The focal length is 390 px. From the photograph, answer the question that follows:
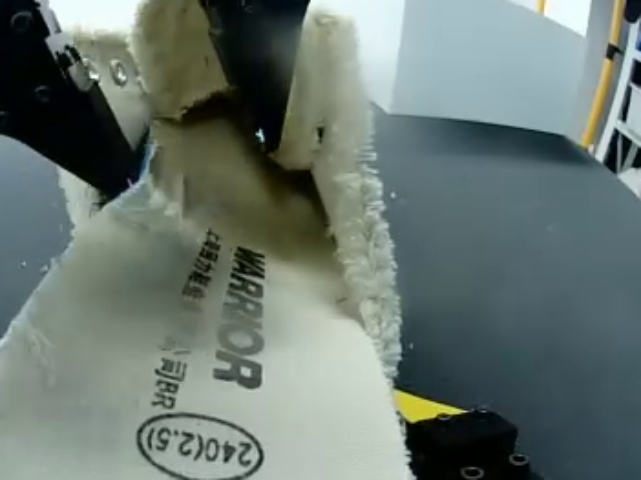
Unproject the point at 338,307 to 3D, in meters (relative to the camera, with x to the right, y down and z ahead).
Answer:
(0.004, 0.015, 0.088)

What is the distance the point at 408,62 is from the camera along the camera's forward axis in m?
0.32

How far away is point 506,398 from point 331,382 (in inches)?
3.91

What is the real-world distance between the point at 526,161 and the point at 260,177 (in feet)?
1.01

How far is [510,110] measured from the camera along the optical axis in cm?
38.3

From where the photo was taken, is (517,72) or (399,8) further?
(517,72)

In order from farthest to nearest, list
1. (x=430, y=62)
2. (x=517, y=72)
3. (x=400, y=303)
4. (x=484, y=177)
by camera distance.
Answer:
(x=517, y=72) → (x=430, y=62) → (x=484, y=177) → (x=400, y=303)

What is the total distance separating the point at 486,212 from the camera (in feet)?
0.76

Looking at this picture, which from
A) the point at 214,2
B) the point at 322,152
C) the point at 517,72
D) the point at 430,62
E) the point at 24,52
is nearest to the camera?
the point at 24,52

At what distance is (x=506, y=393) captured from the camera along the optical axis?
0.427ft

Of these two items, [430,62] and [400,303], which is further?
[430,62]

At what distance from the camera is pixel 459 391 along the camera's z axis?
129mm

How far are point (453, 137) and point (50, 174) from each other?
0.32m

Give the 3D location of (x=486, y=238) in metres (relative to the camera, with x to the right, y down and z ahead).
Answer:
(0.097, -0.002, 0.209)

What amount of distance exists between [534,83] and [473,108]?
0.318 ft

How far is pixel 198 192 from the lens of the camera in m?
0.10

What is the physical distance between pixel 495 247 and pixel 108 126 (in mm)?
197

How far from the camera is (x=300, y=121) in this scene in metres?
0.10

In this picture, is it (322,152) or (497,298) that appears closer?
(322,152)

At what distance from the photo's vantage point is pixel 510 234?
0.710 ft

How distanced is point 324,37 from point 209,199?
0.177 ft

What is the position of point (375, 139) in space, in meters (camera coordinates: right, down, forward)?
(0.044, -0.077, 0.293)

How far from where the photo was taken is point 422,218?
0.21 m
